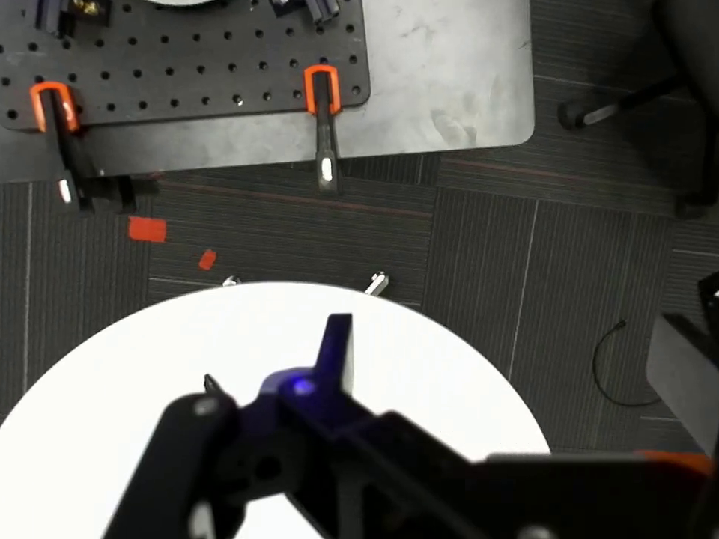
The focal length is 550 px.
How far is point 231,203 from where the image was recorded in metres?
1.279

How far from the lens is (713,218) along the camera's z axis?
1.376m

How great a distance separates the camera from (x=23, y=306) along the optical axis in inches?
49.85

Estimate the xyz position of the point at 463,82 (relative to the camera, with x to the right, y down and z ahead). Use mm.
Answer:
(99, -176, 512)

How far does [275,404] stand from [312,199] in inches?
47.20

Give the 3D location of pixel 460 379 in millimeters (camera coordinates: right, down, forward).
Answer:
(103, 113, 556)

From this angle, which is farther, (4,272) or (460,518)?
(4,272)

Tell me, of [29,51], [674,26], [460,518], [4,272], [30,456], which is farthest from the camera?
[4,272]

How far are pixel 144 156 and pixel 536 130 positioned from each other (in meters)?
1.049

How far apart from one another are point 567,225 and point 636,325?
339 mm

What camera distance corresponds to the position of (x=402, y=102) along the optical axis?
510 mm

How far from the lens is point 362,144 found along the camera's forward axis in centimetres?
51.3

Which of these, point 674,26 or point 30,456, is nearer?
point 30,456

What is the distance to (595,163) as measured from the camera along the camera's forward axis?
1331mm

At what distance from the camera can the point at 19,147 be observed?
0.483 metres

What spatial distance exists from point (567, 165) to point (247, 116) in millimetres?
1040

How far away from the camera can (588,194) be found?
4.406 ft

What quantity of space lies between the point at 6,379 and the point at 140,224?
459 mm

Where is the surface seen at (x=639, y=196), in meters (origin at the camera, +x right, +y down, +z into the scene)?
(0.714, -0.186, 1.353)

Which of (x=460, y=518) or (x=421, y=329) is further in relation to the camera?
(x=421, y=329)

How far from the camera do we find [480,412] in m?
0.564

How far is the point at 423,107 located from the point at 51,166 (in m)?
0.321

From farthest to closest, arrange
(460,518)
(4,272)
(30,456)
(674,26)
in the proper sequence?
(4,272) > (674,26) > (30,456) > (460,518)
